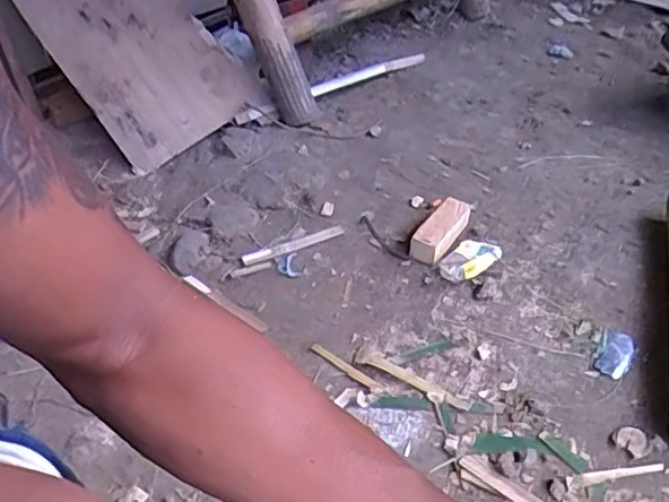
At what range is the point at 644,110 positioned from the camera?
5.275 feet

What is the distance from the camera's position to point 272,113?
139.4cm

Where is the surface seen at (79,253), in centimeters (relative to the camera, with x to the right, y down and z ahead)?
(-10.9, 0.1, 27.7)

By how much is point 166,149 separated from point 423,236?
60.4 centimetres

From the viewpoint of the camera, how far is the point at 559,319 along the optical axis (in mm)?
901

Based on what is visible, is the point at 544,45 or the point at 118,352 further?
the point at 544,45

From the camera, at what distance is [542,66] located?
2.100 m

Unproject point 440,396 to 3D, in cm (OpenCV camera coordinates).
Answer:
(13.3, 18.3, 78.8)

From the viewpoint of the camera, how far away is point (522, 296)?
0.949 meters

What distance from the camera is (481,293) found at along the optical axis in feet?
3.132

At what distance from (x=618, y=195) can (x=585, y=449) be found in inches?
25.08

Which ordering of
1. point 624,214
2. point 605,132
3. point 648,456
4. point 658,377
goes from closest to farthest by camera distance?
point 648,456 → point 658,377 → point 624,214 → point 605,132

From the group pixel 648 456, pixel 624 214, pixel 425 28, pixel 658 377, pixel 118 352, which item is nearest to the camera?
pixel 118 352

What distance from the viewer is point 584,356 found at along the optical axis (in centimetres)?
83.3

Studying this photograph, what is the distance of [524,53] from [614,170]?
0.871 meters

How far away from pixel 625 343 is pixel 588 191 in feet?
1.527

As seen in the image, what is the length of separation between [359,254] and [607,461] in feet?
1.631

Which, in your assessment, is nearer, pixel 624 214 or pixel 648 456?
pixel 648 456

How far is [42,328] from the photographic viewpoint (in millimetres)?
290

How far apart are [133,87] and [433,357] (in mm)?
896

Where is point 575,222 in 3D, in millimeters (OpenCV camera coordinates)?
(427, -51, 1096)

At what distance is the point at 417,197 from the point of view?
1.155 m

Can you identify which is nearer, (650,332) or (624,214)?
(650,332)
